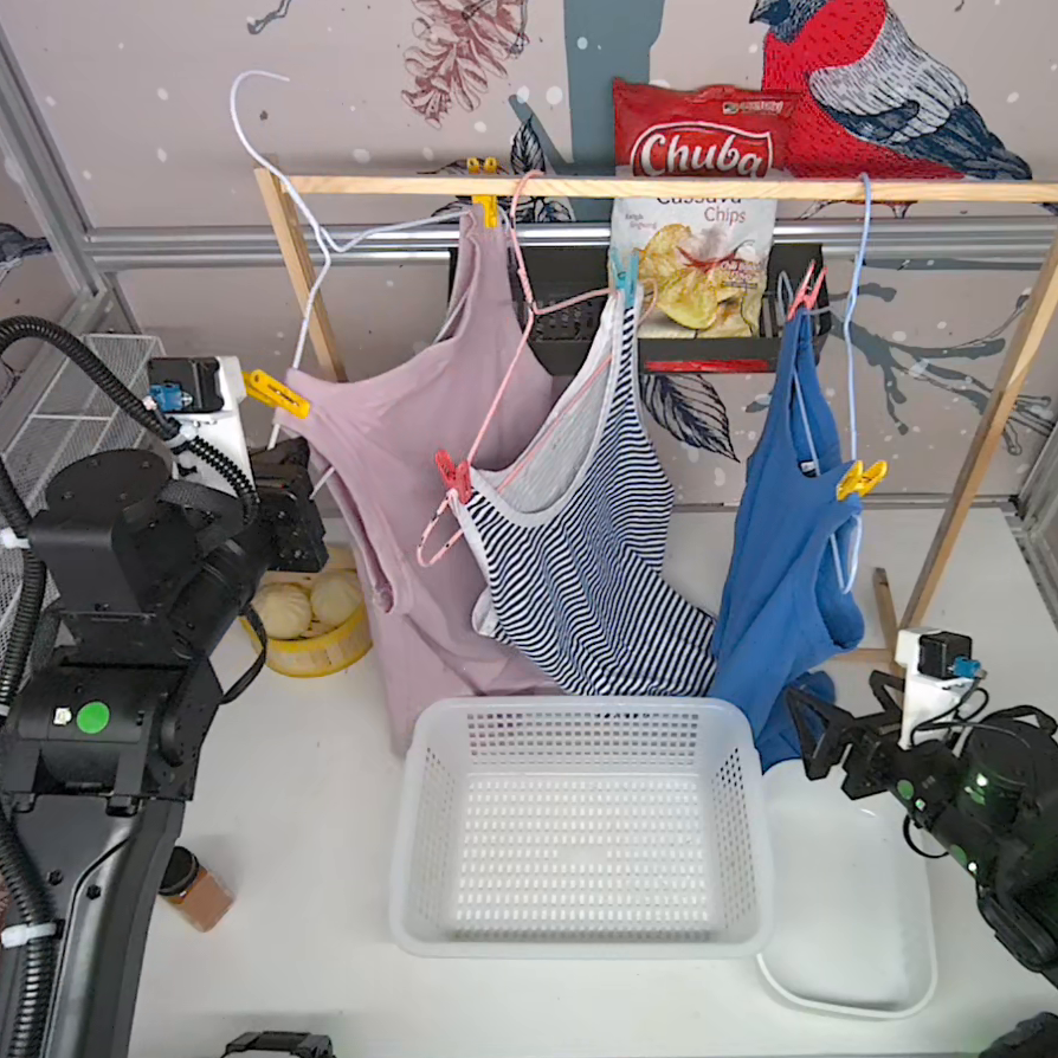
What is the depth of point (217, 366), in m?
0.501
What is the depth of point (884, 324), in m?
1.089
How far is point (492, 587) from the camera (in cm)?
77.5
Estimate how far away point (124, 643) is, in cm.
44.1
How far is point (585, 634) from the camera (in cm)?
93.7
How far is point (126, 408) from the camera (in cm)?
46.4
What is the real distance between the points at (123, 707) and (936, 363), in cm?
106.6
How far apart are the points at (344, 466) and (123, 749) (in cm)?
29.1
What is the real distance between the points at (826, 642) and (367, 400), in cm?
45.0
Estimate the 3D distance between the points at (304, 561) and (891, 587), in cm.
82.2
